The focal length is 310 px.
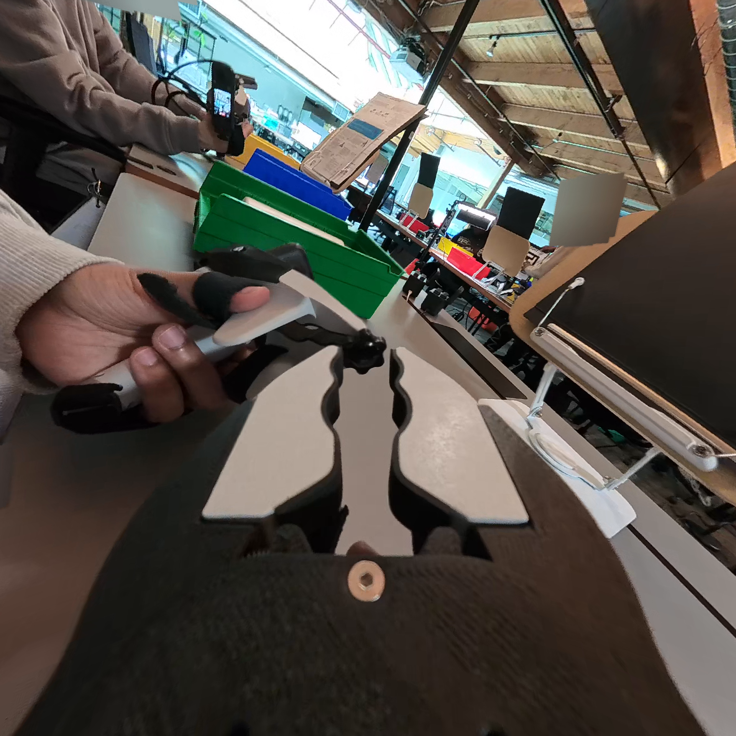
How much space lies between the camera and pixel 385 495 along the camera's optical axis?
0.253 m

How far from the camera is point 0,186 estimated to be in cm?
70.5

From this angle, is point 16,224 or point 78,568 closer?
point 78,568

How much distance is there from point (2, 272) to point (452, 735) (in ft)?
0.767

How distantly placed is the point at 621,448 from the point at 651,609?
353.4cm

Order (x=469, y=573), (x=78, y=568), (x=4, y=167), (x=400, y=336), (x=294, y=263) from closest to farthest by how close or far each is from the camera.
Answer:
(x=469, y=573), (x=78, y=568), (x=294, y=263), (x=400, y=336), (x=4, y=167)

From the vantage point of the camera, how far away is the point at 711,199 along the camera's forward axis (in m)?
0.380

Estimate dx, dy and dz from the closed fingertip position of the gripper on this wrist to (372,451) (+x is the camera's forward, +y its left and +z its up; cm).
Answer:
(14.0, -0.5, -8.5)

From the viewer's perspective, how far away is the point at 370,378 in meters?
0.390

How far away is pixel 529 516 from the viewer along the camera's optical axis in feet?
0.214

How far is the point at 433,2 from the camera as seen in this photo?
15.308 ft

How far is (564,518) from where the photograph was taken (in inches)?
2.56

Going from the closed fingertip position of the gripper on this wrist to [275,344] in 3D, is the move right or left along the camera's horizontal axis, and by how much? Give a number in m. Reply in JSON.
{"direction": "left", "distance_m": 0.059}

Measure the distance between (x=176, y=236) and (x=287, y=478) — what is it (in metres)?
0.501

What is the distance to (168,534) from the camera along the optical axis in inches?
2.37

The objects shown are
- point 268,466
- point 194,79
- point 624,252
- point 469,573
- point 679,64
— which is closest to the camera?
point 469,573

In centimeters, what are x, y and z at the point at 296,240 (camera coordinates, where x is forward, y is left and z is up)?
(40.1, 9.2, 16.6)

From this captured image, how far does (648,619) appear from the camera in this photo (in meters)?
0.283

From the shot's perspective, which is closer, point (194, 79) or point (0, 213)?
point (0, 213)

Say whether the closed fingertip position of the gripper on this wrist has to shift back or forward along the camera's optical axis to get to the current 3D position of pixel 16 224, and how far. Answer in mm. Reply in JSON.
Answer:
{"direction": "forward", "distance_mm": 18}

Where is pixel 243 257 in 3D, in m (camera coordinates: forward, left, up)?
(0.174, 0.070, 0.062)

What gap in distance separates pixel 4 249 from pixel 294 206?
1.577ft

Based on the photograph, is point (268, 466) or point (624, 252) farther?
point (624, 252)

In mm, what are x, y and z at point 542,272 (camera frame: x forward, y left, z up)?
(2058, -1164, 637)

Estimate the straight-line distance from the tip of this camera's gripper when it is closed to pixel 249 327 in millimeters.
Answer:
57

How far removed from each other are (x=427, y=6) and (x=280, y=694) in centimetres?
731.8

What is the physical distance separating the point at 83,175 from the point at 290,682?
3.623 ft
